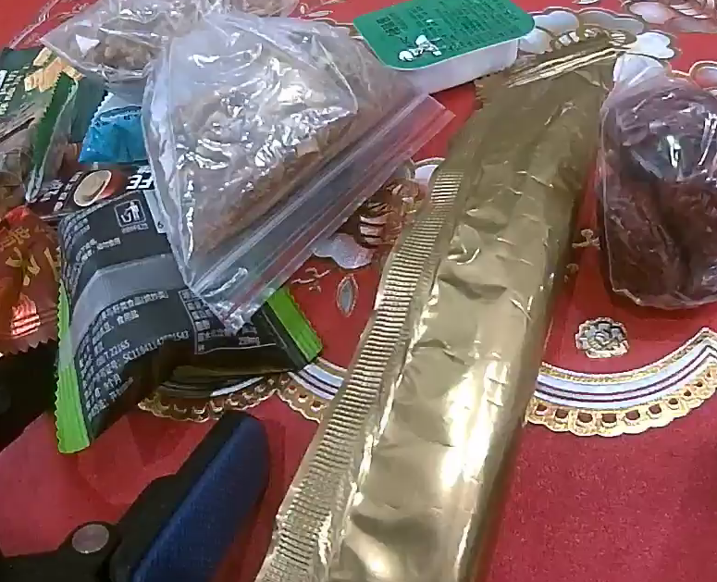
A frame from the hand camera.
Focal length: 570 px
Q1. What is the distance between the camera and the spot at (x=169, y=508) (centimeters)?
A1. Roughly 8.5 cm.

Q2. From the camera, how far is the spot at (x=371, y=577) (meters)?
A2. Its depth is about 0.077 m.

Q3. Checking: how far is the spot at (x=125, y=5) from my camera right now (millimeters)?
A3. Close to 145 mm.

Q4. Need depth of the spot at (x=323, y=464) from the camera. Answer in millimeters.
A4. Depth: 87 mm.

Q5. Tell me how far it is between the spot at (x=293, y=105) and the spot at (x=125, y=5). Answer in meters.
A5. The distance is about 0.073 m.

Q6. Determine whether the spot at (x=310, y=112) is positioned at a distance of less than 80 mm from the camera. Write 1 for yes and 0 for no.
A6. 0

